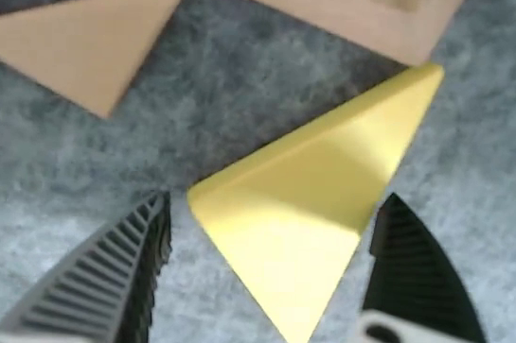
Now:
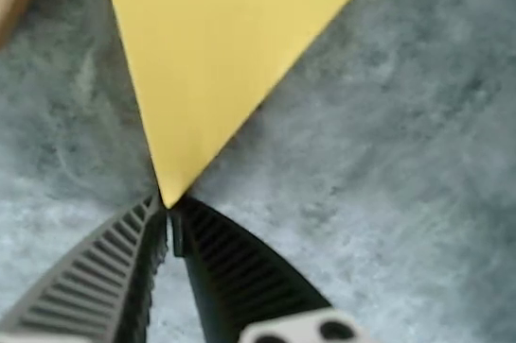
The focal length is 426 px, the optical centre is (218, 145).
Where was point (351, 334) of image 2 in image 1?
on the gripper
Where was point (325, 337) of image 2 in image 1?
on the gripper
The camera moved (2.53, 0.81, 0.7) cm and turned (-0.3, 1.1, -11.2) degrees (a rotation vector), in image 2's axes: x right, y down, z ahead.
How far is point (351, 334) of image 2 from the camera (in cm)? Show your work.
Match in image 1: it moves with the camera, so can't triangulate
Depth by eye ~ 7.5 cm
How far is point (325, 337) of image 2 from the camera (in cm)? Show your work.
Match in image 1: it moves with the camera, so can't triangulate
Depth by eye ~ 7.6 cm
